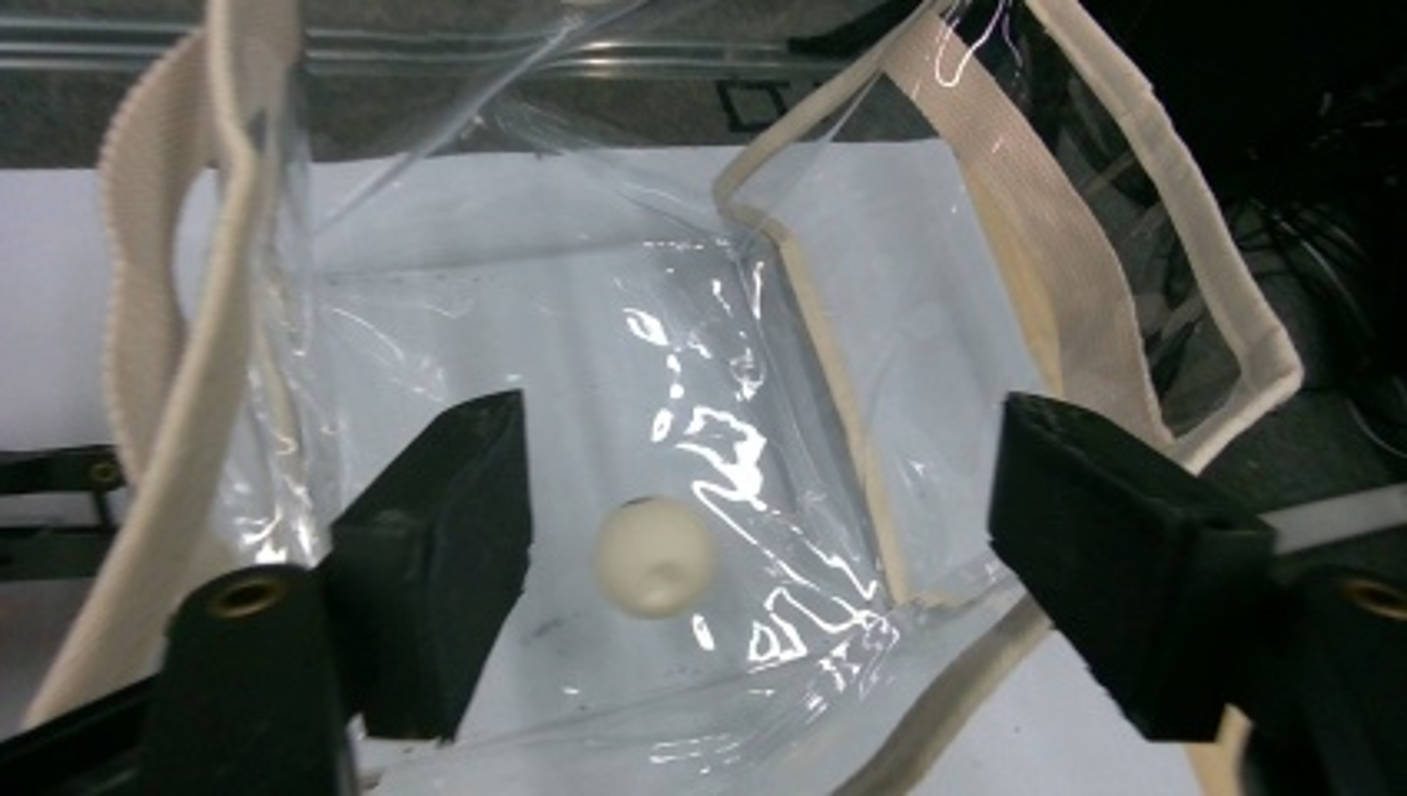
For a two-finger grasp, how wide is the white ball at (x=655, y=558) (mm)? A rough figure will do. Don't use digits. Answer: Fifty-one millimetres
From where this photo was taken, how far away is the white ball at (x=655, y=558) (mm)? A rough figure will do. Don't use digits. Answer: Three hundred six millimetres
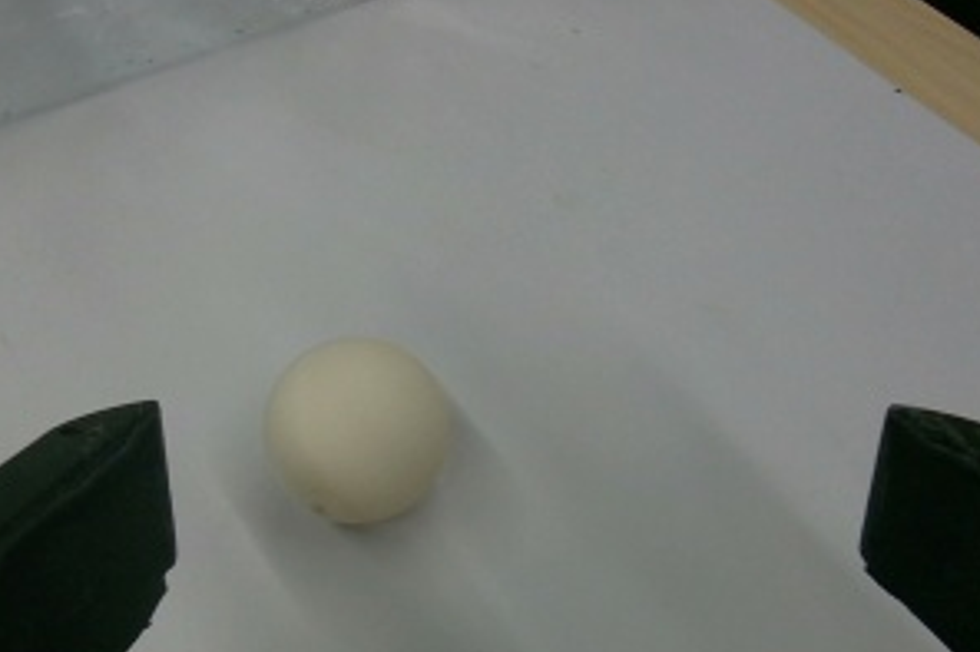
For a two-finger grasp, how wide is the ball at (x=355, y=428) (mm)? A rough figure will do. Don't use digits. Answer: Thirty-eight millimetres
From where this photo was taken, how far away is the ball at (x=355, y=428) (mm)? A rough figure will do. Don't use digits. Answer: One hundred thirty-nine millimetres
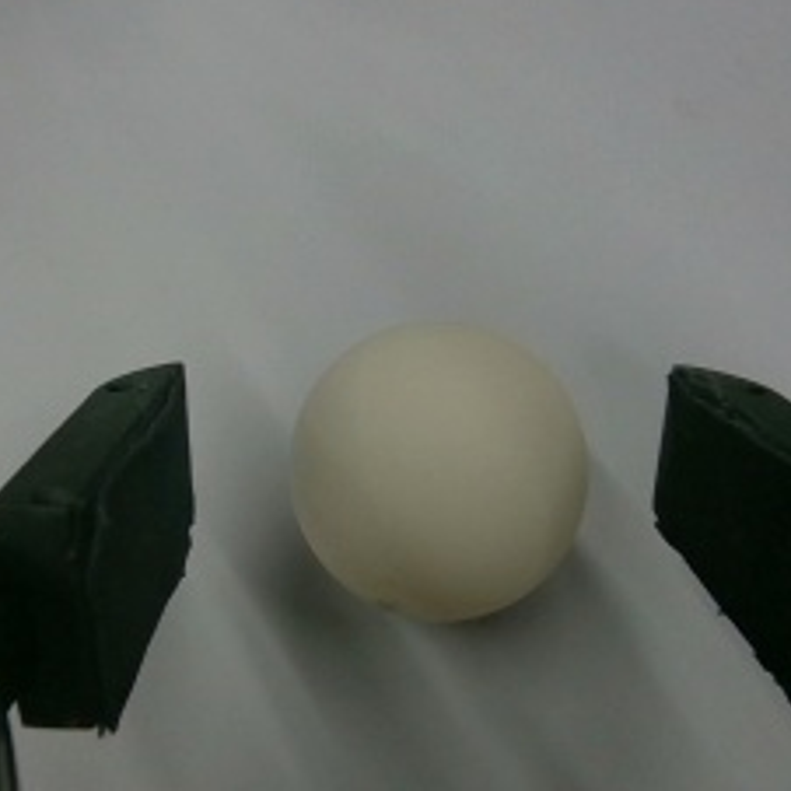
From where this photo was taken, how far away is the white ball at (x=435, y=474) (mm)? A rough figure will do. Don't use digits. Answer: Eighty-seven millimetres
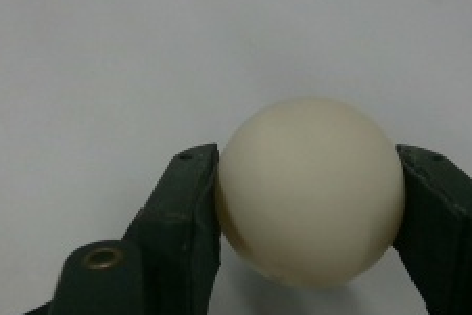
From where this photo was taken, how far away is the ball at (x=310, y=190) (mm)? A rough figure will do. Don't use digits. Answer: Seventy-nine millimetres
